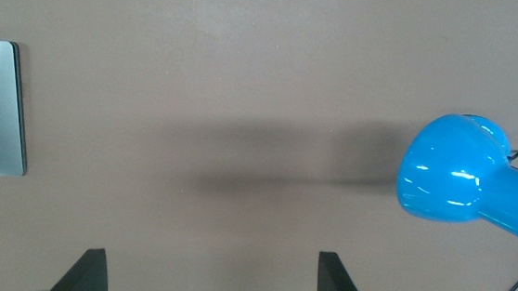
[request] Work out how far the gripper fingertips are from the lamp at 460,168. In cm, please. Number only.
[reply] 27.1
